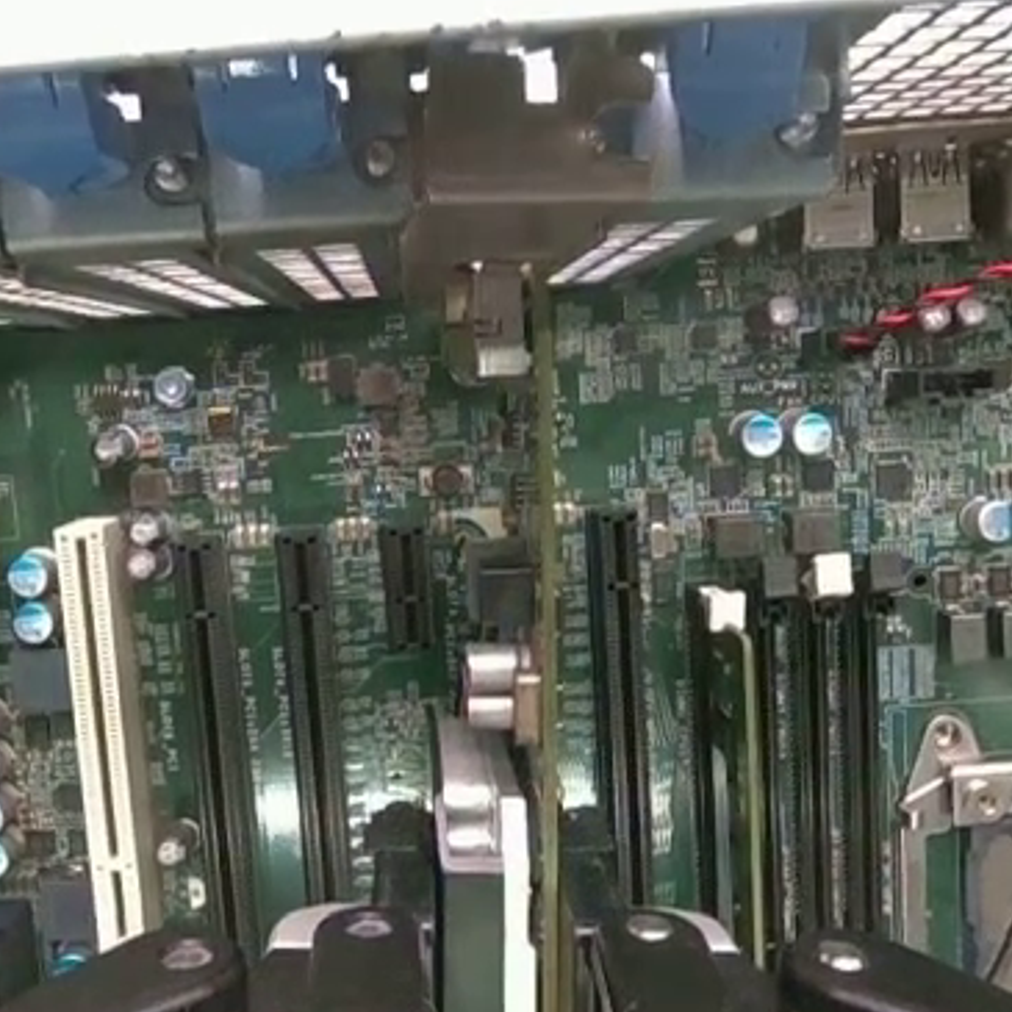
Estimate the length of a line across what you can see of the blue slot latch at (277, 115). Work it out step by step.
True size: about 1.2 cm
Opposite edges: (205, 125), (339, 107)
Size in pixels = sqrt((339 - 205)^2 + (125 - 107)^2) = 135 px
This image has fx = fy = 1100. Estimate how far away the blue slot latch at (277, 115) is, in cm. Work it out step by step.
Distance from the camera = focal length * true size / size in pixels = 1100 * 1.2 / 135 = 9.8 cm
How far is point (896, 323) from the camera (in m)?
0.19
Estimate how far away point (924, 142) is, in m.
0.19
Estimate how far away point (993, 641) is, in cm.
21.9
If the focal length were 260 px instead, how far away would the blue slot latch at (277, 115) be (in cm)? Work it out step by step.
Distance from the camera = focal length * true size / size in pixels = 260 * 1.2 / 135 = 2.3 cm
